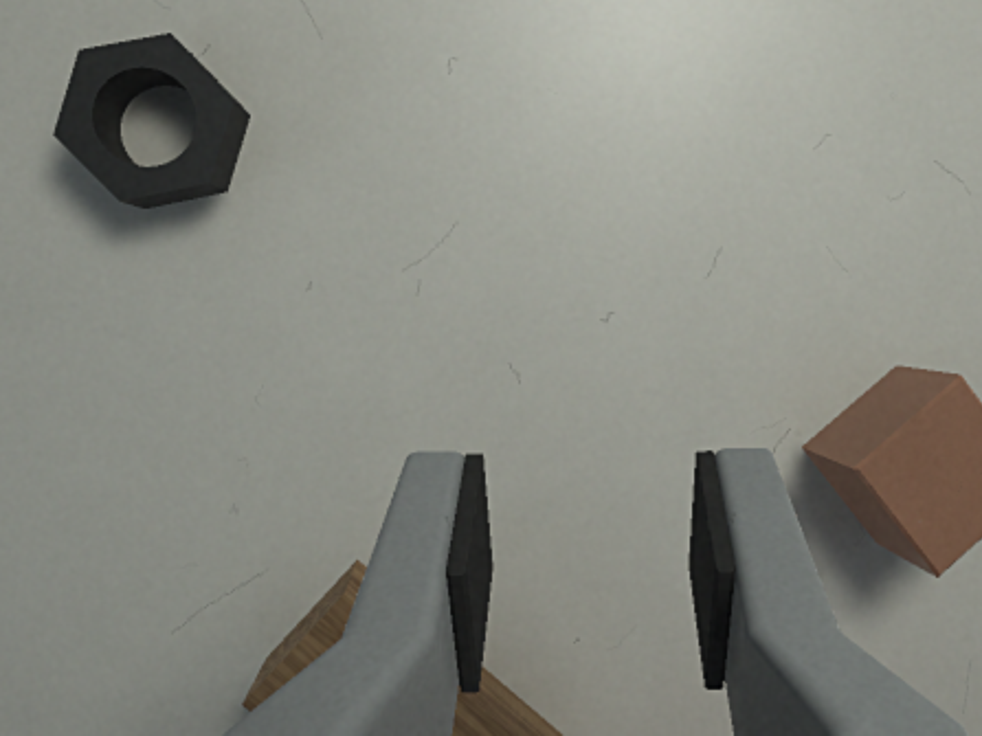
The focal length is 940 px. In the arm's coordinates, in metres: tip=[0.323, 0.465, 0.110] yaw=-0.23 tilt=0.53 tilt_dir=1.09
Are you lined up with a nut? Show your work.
Nut: at (108, 102)
Going straight down, the gripper lands at: (526, 413)
Gap right in the picture ≈ -0.091 m
Gap up in the picture ≈ 0.071 m
Picture right, in the arm's axes = (cos(yaw), sin(yaw)) = (cos(-0.23), sin(-0.23)) = (0.974, -0.228)
Picture up, in the arm's axes = (-sin(yaw), cos(yaw)) = (0.228, 0.974)
Move = gap right × picture right + gap up × picture up = -0.091 × (0.974, -0.228) + 0.071 × (0.228, 0.974) = (-0.072, 0.090) m
Target = tip + move = (0.323, 0.465) + (-0.072, 0.090) = (0.251, 0.555) m
Distance to move = √((-0.072)² + 0.090²) = 0.115 m
Lined up (within 0.02 m)? 0.115 ≥ 0.02, so no
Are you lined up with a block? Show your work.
Block: at (923, 466)
Going straight down, the gripper lands at: (526, 413)
Gap right in the picture ≈ 0.086 m
Gap up in the picture ≈ -0.011 m
Picture right, in the arm's axes = (cos(yaw), sin(yaw)) = (cos(-0.23), sin(-0.23)) = (0.974, -0.228)
Picture up, in the arm's axes = (-sin(yaw), cos(yaw)) = (0.228, 0.974)
Move = gap right × picture right + gap up × picture up = 0.086 × (0.974, -0.228) + (-0.011) × (0.228, 0.974) = (0.081, -0.030) m
Target = tip + move = (0.323, 0.465) + (0.081, -0.030) = (0.404, 0.435) m
Distance to move = √(0.081² + (-0.030)²) = 0.086 m
Lined up (within 0.02 m)? 0.086 ≥ 0.02, so no
